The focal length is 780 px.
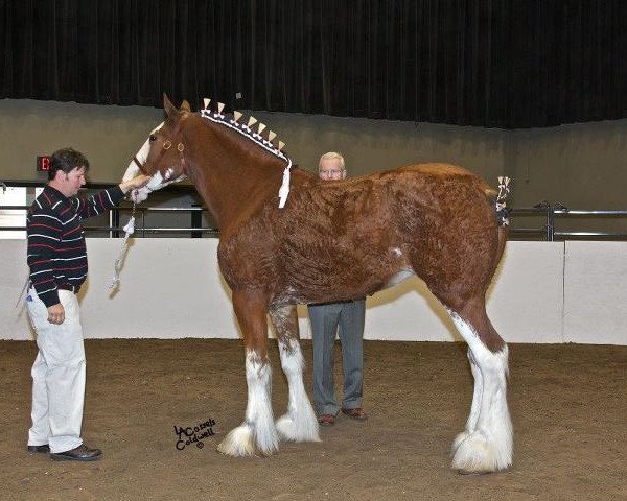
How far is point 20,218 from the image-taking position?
1238cm

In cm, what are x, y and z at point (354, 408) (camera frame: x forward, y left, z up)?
(500, -26, -101)

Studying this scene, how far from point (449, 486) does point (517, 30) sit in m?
13.2

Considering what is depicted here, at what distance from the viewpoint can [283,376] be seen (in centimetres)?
635

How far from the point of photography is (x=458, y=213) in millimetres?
3766

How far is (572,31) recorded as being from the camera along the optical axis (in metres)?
14.5

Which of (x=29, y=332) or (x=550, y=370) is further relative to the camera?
(x=29, y=332)

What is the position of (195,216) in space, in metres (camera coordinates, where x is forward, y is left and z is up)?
(12.22, 1.84, 0.53)

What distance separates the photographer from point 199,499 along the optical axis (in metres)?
3.43

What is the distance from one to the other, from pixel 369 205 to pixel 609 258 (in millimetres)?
4919

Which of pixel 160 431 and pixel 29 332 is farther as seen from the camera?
pixel 29 332

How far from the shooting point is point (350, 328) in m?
5.00

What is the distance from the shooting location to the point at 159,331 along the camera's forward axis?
324 inches

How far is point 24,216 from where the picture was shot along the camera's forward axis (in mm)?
12039

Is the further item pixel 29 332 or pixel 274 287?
pixel 29 332

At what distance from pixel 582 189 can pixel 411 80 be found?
3.98 metres

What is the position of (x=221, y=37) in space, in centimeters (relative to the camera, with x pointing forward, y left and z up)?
(1338, 158, 365)

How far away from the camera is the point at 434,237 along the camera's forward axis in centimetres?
377

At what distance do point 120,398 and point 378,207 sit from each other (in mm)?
2728

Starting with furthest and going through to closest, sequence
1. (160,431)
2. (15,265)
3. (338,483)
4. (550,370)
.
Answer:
(15,265)
(550,370)
(160,431)
(338,483)

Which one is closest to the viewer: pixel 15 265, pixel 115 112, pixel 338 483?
pixel 338 483

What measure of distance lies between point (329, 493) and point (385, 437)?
1.07 m

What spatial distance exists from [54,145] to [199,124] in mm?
9488
